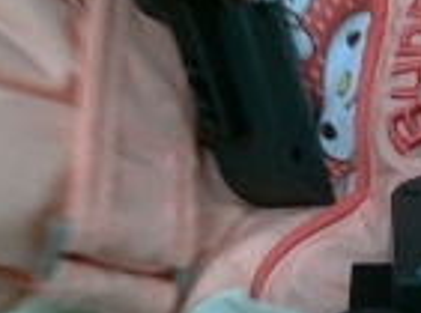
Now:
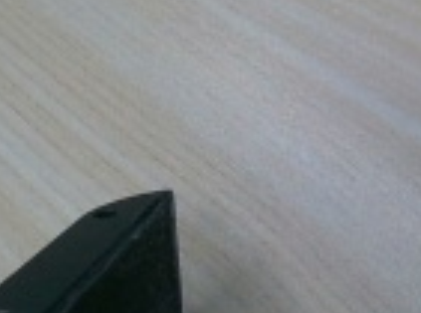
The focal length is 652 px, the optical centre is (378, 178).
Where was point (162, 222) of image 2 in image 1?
on the gripper
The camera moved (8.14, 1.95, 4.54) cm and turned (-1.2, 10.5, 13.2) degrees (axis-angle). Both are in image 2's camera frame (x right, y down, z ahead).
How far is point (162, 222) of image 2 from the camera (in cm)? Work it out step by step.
Same point in image 1: it moves with the camera, so can't triangulate
Depth ~ 8.2 cm
